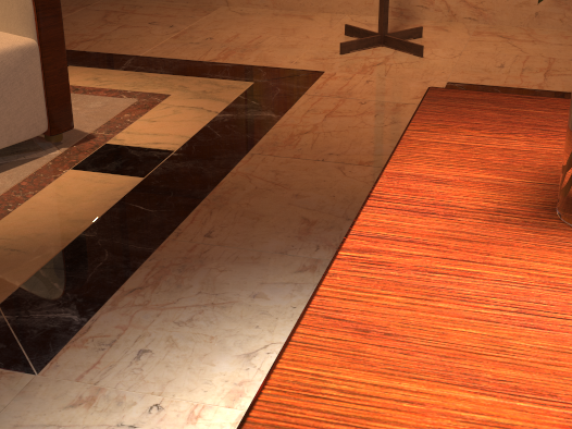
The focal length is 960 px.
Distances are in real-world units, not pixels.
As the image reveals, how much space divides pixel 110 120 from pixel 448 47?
65.9 inches

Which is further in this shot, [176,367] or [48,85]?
[48,85]

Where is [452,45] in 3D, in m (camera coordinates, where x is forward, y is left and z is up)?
(4.34, -0.75, 0.76)

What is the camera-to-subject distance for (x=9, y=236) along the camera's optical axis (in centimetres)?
253

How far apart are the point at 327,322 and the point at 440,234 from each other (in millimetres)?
281

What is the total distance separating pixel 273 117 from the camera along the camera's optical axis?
341 centimetres

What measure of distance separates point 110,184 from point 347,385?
6.53 feet

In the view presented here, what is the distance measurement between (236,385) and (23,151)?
1.51m

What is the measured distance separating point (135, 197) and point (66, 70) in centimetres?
59

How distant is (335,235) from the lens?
2527 mm

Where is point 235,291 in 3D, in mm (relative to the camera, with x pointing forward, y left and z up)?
(2254, 118, -180)

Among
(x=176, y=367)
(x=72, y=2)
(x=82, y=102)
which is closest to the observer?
(x=176, y=367)

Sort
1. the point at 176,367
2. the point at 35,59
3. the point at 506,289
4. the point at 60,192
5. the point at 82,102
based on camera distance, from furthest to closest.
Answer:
the point at 82,102 → the point at 35,59 → the point at 60,192 → the point at 176,367 → the point at 506,289

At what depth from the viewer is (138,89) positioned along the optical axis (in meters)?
3.71

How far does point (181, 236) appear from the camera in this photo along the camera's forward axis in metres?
2.52

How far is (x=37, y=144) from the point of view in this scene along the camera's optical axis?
125 inches

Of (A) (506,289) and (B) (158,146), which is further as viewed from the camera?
(B) (158,146)

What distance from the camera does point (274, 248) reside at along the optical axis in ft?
8.06

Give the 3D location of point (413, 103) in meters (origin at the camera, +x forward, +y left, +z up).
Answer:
(3.55, -0.47, 0.41)

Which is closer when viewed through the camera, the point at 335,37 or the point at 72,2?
the point at 335,37

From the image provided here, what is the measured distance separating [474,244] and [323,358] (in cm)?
34

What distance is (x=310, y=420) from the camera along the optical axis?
2.99 ft

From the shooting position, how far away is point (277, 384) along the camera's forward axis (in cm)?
96
